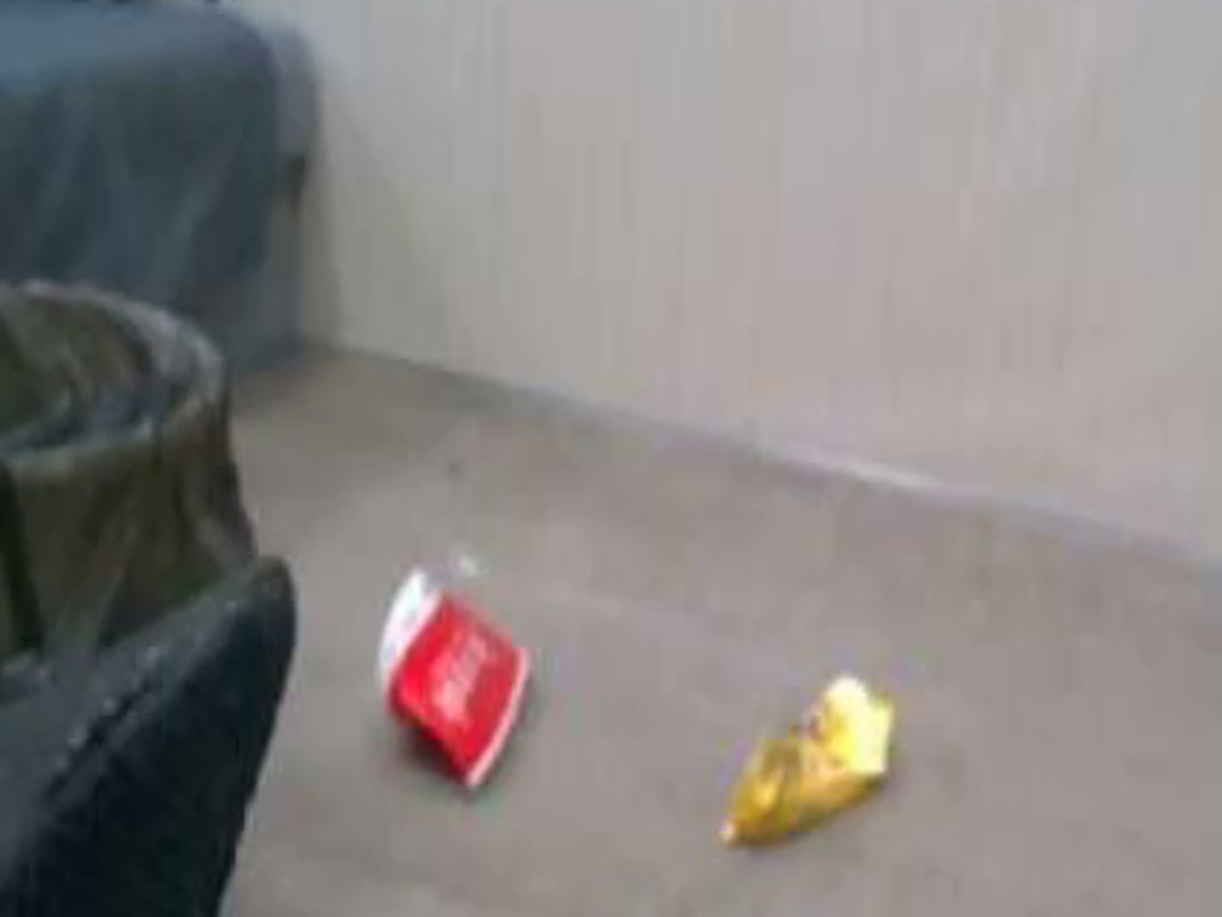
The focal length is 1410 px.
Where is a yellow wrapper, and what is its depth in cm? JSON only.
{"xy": [832, 760], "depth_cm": 99.4}
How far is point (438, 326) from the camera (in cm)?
167.0
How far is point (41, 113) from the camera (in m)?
1.160
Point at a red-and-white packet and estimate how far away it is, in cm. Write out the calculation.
Position in the image: (458, 674)
Edge pixels: (412, 722), (487, 624)
Apparent size = sqrt((487 - 412)**2 + (722 - 624)**2) = 123 px
Physical size ~ 8.5 cm
Distance from the camera = focal length * physical size / apparent size = 1410 * 8.5 / 123 = 97.4 cm
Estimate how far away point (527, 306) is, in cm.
164.0
